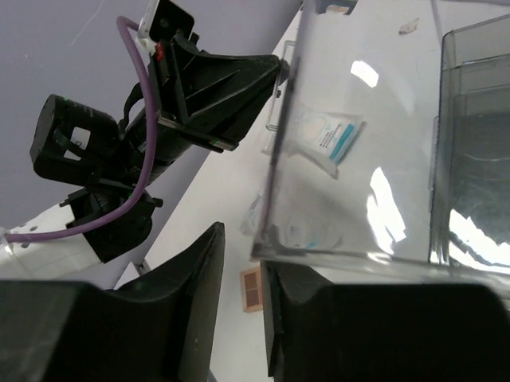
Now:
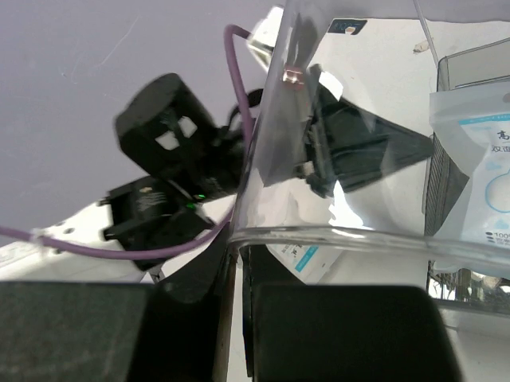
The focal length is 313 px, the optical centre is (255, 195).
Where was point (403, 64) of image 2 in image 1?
[390, 46]
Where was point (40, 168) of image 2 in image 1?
[12, 158]
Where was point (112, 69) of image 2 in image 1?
[86, 51]
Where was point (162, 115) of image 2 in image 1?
moved
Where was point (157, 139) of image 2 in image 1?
moved
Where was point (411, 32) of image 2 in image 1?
[397, 13]
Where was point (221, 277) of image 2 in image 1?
on the gripper
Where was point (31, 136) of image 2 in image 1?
out of view
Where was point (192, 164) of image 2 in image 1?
moved
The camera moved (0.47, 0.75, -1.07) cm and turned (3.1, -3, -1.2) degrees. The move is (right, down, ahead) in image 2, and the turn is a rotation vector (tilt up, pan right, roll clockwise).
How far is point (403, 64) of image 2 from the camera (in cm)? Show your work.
Match in image 1: (390, 46)
Lens distortion: small
Without the rotation = (390, 46) rotated by (-3.1, 3, 1.2) degrees = (409, 66)
Parallax in x = 409 − 403 = 6 px, too small to triangulate
Depth ≈ 52.1 cm
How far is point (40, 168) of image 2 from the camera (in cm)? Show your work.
Match in image 1: (12, 158)
Lens distortion: small
Without the rotation = (12, 158) rotated by (-3.1, 3, 1.2) degrees = (39, 171)
Parallax in y = 171 − 168 = 3 px, too small to triangulate
Depth ≈ 56.1 cm
